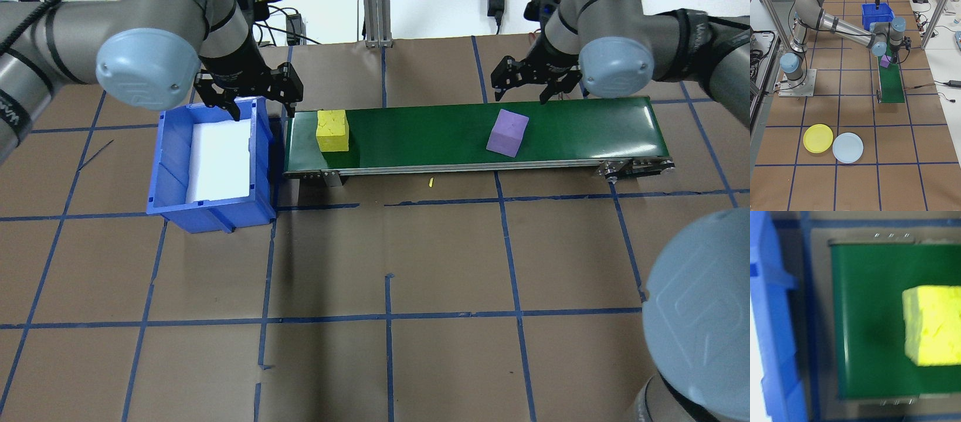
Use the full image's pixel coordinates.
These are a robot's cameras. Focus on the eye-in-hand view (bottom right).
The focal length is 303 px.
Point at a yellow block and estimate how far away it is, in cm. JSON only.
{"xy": [947, 325], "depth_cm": 25.4}
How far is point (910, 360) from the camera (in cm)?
29.7
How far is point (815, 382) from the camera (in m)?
0.363
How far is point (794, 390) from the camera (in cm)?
29.4
